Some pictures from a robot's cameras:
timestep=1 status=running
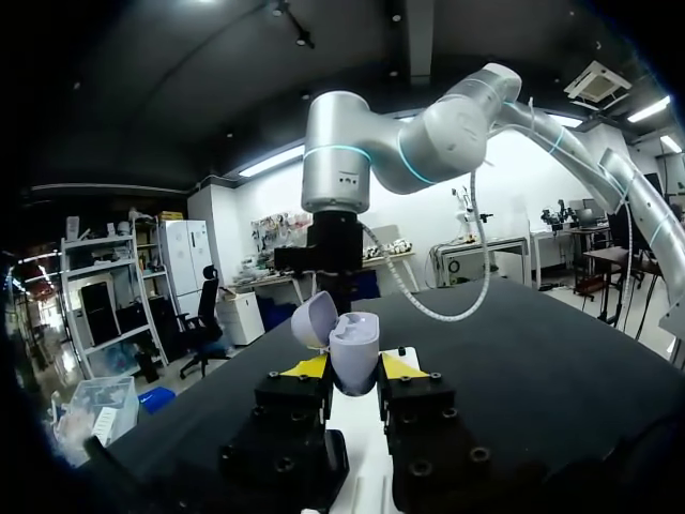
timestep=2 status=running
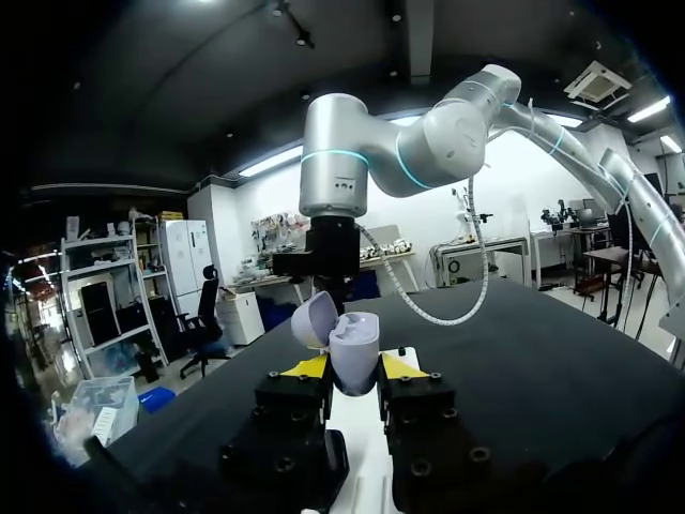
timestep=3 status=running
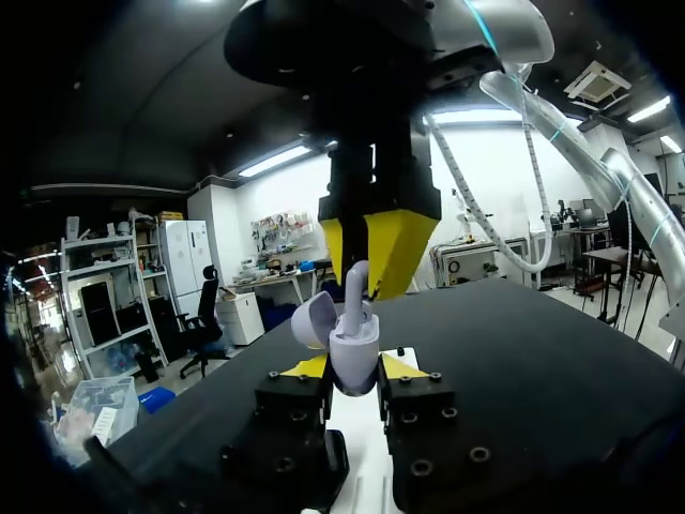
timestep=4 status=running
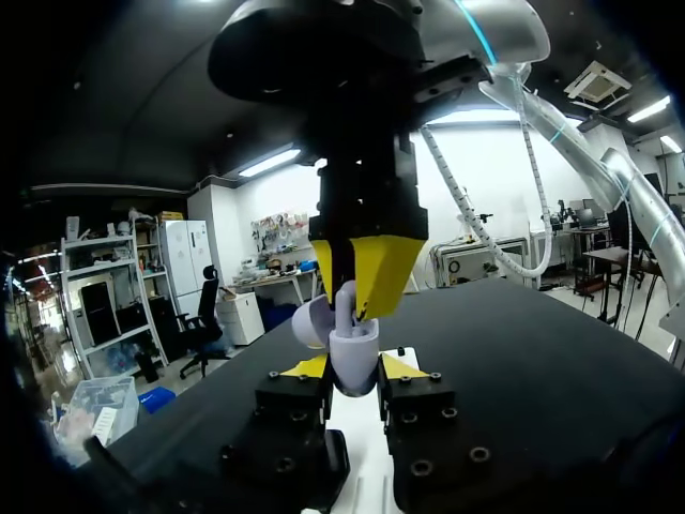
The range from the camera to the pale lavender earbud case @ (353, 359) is 92 millimetres.
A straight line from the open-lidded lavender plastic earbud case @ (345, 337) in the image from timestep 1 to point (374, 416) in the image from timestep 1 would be 144 millimetres long.
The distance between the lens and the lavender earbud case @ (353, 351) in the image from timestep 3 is 91 millimetres.
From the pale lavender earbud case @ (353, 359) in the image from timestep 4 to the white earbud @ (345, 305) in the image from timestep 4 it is 24 millimetres.
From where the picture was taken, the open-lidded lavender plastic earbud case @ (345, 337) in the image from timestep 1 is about 105 millimetres away.
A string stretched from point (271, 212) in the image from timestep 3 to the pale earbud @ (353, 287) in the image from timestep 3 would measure 3796 millimetres.
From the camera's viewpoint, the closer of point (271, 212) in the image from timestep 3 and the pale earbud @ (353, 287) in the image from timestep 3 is the pale earbud @ (353, 287) in the image from timestep 3.
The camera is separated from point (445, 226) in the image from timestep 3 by 2800 millimetres.
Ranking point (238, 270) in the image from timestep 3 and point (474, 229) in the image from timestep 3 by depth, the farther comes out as point (238, 270) in the image from timestep 3.
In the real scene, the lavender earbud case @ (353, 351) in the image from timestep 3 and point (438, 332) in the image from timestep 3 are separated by 325 millimetres, point to point.
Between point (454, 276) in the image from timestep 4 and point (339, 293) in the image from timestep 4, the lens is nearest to point (339, 293) in the image from timestep 4.
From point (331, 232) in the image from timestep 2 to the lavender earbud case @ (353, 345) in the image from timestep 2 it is 203 millimetres.
